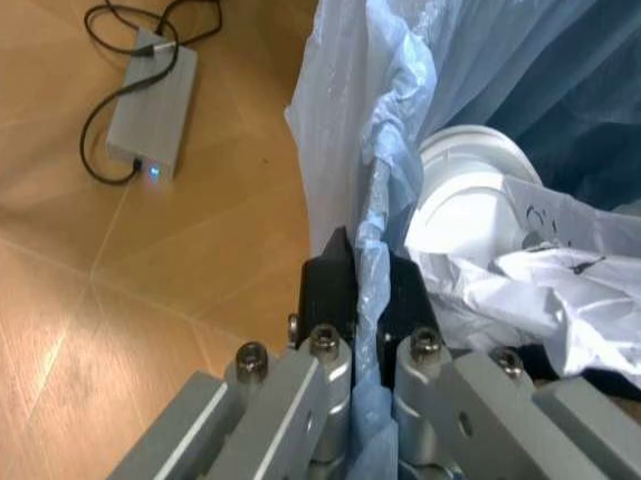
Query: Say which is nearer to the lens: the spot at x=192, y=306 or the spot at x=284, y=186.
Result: the spot at x=192, y=306
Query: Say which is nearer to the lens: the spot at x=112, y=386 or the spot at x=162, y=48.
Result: the spot at x=112, y=386
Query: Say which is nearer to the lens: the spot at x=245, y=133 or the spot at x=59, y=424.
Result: the spot at x=59, y=424
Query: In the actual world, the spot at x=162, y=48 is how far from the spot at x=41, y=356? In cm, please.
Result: approx. 51.2 centimetres
